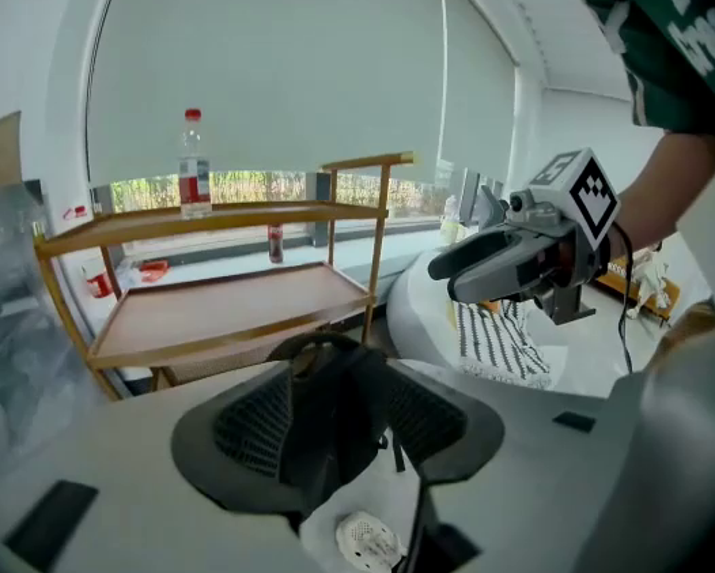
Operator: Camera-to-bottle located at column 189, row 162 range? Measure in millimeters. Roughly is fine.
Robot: 279 mm
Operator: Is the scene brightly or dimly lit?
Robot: The scene is brightly lit, with daylight showing below the window blinds.
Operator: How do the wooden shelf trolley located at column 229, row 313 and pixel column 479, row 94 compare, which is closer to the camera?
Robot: The wooden shelf trolley located at column 229, row 313
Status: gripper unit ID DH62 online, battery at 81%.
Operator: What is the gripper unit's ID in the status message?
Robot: The gripper unit's ID is DH62.
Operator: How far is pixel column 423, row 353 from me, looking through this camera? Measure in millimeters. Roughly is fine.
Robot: 809 mm
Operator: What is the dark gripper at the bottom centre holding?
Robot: Nothing, it's empty
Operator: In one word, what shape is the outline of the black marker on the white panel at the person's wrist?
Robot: Diamond
